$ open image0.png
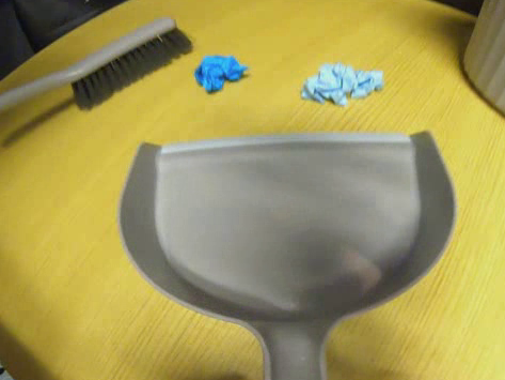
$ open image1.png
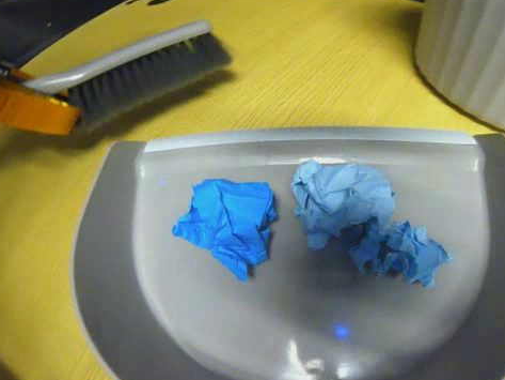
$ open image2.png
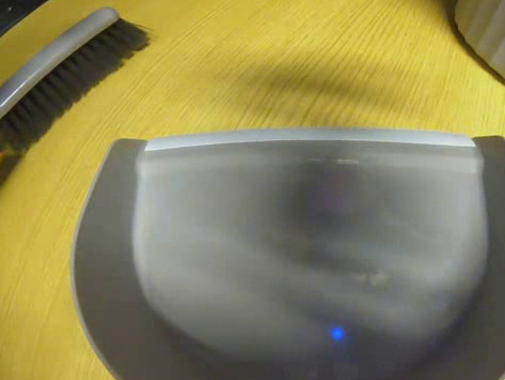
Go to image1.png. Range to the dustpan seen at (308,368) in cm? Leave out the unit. 12.9
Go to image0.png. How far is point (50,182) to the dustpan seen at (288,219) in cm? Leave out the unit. 23.0
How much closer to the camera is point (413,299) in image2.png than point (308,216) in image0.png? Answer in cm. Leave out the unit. 8.4
